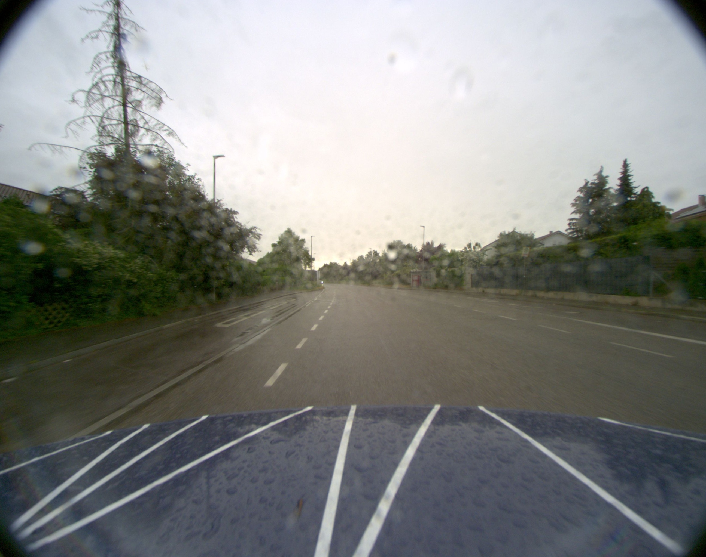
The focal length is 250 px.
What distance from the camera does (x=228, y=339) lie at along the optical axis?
684cm

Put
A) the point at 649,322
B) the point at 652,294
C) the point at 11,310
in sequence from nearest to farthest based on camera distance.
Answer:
the point at 11,310, the point at 649,322, the point at 652,294

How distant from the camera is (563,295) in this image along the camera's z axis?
13695mm

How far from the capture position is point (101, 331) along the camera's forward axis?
23.4 ft

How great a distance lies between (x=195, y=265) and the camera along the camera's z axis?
12104 mm

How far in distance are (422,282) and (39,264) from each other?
1225 inches

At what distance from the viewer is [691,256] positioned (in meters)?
9.45

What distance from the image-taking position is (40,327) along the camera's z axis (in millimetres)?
6195

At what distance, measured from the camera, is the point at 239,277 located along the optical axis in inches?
666

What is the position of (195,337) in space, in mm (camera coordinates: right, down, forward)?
(-4580, 1616, 7136)

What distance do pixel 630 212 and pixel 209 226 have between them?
37.3 metres

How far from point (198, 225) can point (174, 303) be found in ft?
11.9

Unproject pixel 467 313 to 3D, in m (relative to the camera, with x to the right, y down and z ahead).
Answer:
(5.02, 1.43, 11.02)

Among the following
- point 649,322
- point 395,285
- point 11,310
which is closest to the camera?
point 11,310

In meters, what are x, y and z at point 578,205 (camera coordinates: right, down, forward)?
(18.30, -6.17, 20.22)

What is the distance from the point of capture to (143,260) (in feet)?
35.1

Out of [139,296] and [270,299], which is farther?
[270,299]

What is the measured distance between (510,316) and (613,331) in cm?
320

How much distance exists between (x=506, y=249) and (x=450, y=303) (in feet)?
127

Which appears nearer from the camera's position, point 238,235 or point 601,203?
point 238,235

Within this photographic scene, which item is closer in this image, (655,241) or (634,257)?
(655,241)

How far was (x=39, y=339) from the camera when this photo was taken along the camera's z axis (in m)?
6.00

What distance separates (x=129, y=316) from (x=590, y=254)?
20.1 m
